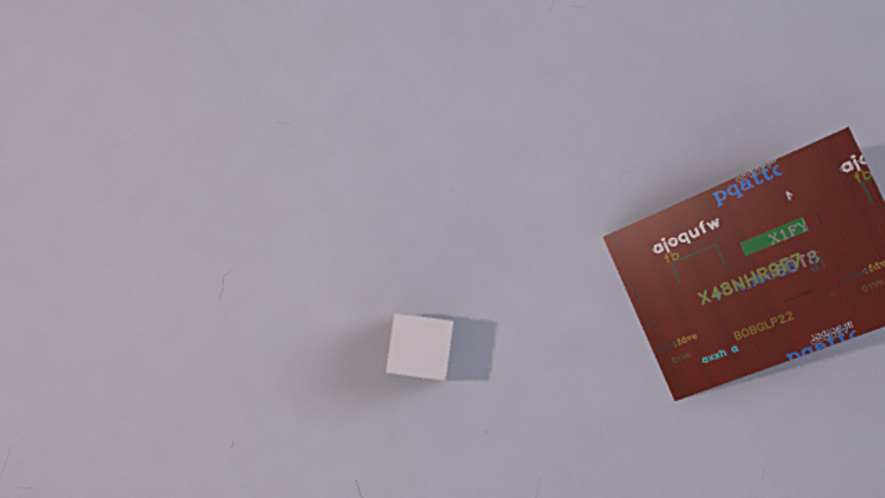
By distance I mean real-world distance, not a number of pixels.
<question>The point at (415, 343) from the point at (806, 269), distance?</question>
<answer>Approx. 13.4 cm</answer>
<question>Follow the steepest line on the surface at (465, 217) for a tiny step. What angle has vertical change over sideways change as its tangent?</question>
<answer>Approx. 0 degrees</answer>
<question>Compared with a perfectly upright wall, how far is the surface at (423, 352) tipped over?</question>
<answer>Approx. 90 degrees</answer>
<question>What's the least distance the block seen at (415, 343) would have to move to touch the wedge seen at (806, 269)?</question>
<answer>Approx. 6.3 cm</answer>
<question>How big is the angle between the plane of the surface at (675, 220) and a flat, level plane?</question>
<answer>Approx. 27 degrees</answer>
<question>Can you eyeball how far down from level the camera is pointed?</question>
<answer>Approx. 82 degrees</answer>
